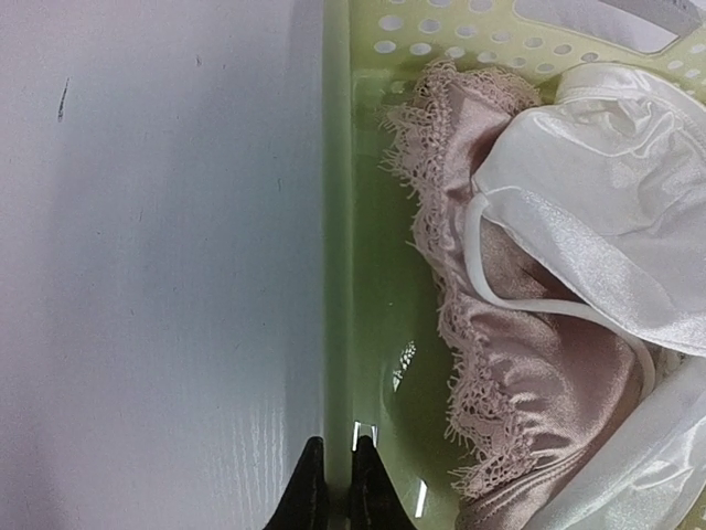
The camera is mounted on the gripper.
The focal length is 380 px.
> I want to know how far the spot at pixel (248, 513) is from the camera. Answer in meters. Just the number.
0.147
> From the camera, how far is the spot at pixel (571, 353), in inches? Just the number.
3.8
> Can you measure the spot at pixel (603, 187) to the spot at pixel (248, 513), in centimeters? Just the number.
21.3
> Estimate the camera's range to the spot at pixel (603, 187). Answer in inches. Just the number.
5.0
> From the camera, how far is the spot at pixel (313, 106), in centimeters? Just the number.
15.5
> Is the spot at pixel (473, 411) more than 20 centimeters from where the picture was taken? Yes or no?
No.
